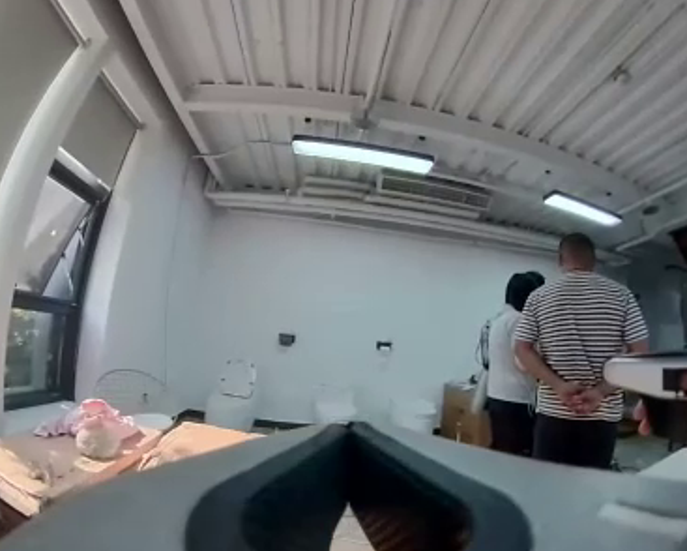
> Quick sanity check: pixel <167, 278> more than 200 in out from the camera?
no
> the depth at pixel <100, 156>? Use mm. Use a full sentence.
The estimated depth of pixel <100, 156> from the camera is 1520 mm.
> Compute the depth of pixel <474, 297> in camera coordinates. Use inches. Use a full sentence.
Pixel <474, 297> has a depth from the camera of 136.9 in.
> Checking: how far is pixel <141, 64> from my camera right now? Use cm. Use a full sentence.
The camera is separated from pixel <141, 64> by 142.4 cm.
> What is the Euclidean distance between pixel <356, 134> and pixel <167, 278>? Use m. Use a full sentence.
distance from pixel <356, 134> to pixel <167, 278> is roughly 2.168 m
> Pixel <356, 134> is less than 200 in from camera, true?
yes
